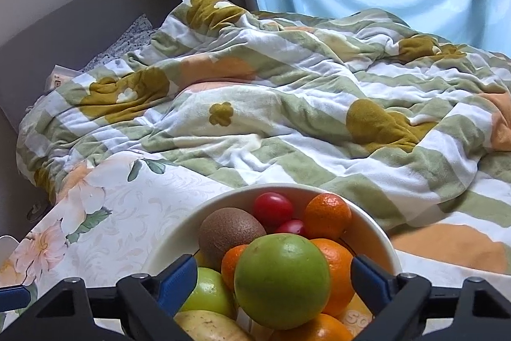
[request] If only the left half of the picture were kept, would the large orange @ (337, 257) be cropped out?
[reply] yes
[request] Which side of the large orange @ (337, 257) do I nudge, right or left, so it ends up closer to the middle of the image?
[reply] right
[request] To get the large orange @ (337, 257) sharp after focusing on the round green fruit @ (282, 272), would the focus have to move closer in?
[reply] no
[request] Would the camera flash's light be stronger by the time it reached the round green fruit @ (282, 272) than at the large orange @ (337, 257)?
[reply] yes
